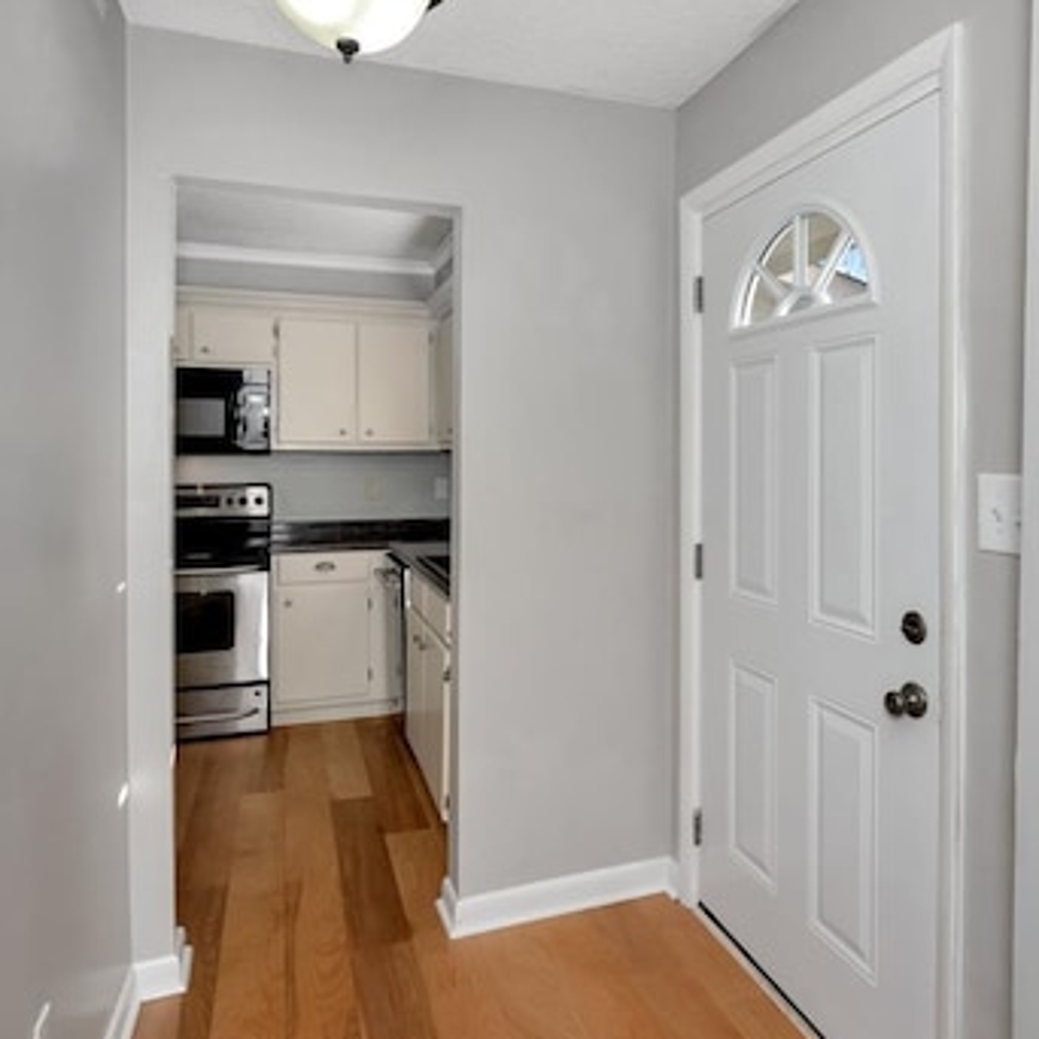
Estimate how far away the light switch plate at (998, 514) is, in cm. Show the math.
Edge pixels: (998, 473), (998, 554)
Physical span ~ 13.9 cm
Span in the image = 554 - 473 = 81 px
Focal length ~ 770 px
Depth = focal length * physical span / span in the image = 770 * 13.9 / 81 = 132.1 cm
